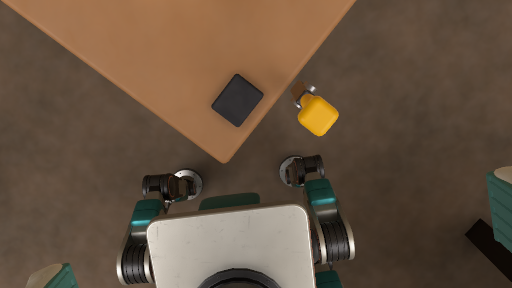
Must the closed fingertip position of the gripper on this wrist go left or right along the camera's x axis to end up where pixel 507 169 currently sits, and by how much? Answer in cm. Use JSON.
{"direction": "right", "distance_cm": 7.1}

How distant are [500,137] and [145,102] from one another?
1.180 metres

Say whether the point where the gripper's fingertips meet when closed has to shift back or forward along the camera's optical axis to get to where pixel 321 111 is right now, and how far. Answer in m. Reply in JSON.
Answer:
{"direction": "forward", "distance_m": 0.240}

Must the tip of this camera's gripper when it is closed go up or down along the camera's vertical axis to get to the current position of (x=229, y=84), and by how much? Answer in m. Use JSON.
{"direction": "up", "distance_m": 0.110}

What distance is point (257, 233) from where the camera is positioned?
89.7 cm

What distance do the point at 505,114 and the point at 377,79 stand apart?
390mm

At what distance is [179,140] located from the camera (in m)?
1.426

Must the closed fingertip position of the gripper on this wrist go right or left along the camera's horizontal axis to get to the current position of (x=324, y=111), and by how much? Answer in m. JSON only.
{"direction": "right", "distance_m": 0.050}

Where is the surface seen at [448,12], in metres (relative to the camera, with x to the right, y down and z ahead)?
(0.530, -0.362, 1.340)

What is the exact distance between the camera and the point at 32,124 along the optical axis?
1.414 m

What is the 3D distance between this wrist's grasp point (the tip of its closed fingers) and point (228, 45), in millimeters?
457

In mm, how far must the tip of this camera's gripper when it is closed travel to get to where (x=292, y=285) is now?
791

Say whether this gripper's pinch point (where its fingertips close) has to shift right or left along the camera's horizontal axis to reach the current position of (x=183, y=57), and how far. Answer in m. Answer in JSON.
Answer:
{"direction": "left", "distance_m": 0.097}

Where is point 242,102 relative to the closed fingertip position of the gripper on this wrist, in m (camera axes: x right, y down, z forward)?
(-0.024, -0.088, 0.437)

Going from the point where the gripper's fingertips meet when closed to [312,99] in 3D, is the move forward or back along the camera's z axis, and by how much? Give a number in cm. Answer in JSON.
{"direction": "forward", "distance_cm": 24.2}

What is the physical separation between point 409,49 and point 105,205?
3.283 feet

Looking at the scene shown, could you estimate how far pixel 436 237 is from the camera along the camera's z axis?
1500mm

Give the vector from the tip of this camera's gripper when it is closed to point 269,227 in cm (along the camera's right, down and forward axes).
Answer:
(1.7, 11.7, 72.5)

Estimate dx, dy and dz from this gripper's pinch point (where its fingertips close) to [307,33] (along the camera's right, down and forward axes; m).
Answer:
(0.055, -0.171, 0.424)

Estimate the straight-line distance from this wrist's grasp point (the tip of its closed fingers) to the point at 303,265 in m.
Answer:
0.772
